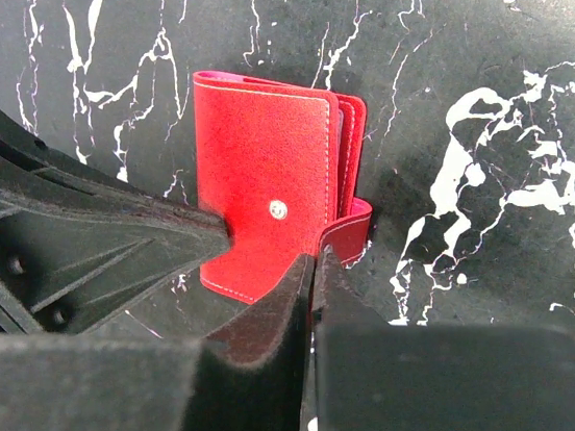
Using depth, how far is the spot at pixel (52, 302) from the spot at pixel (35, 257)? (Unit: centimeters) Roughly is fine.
About 2 cm, straight-line.
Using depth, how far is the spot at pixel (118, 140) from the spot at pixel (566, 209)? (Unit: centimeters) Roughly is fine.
About 22 cm, straight-line.
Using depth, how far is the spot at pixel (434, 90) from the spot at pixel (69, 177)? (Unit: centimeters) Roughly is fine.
About 14 cm, straight-line.
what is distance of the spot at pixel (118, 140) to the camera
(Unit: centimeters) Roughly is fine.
Approximately 26 cm.
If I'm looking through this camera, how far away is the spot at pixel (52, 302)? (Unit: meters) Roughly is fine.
Estimated at 0.19 m.
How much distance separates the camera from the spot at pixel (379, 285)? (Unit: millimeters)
Maybe 197 mm.
